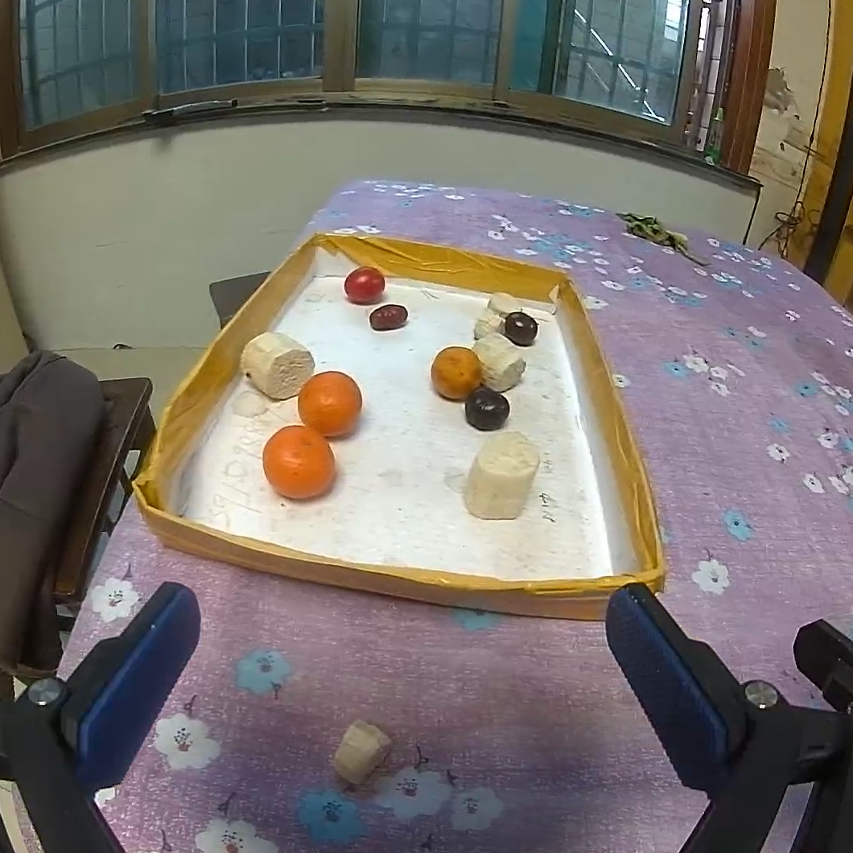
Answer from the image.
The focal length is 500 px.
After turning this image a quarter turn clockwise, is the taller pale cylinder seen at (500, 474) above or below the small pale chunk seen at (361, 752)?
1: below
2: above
1: below

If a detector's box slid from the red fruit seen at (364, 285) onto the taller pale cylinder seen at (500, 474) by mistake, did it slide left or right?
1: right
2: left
1: right

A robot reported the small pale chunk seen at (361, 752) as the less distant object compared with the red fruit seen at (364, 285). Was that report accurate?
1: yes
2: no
1: yes

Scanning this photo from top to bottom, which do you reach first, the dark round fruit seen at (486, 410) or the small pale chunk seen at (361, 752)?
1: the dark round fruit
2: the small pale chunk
1: the dark round fruit

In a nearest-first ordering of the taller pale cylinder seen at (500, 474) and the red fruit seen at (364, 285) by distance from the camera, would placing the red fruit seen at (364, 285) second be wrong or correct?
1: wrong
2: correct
2: correct

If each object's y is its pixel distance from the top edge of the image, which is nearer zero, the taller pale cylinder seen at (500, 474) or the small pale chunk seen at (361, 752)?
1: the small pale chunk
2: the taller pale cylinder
2: the taller pale cylinder

